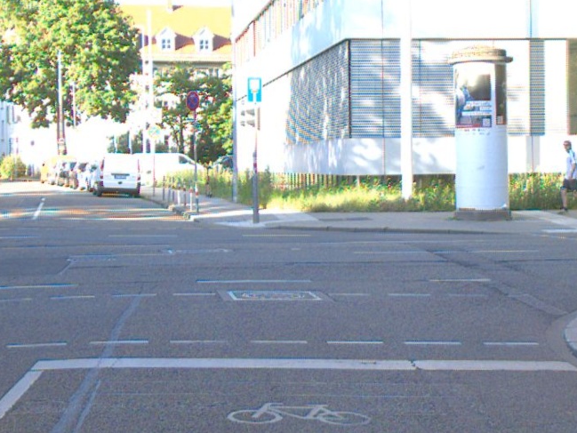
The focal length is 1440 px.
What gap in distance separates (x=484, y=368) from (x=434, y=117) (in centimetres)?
3652

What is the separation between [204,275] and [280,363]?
315 inches

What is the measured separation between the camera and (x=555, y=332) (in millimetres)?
13529

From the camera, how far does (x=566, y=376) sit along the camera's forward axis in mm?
10986

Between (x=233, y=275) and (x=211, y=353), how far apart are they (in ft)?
24.6

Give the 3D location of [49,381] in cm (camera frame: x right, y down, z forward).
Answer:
(-172, 113, 1039)

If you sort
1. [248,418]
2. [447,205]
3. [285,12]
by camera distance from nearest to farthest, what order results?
[248,418]
[447,205]
[285,12]

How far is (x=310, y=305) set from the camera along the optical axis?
15.6 m

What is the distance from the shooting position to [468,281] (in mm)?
18643

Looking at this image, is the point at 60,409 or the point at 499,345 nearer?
the point at 60,409

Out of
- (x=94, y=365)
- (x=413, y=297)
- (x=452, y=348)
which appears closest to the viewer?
(x=94, y=365)

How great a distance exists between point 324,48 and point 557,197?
13.7 m

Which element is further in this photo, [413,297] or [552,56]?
[552,56]

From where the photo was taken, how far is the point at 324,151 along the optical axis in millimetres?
52522

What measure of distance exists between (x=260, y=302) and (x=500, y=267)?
578cm

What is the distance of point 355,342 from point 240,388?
2754 mm

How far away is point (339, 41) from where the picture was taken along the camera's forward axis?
47974 mm

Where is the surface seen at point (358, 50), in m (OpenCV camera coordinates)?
(2.30, -5.20, 47.00)

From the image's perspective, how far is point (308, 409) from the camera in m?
9.26

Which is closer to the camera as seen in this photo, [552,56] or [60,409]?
[60,409]

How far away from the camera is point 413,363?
11493 mm

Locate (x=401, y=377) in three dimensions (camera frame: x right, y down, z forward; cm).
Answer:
(84, 114, 1073)

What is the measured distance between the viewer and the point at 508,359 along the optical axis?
11632mm
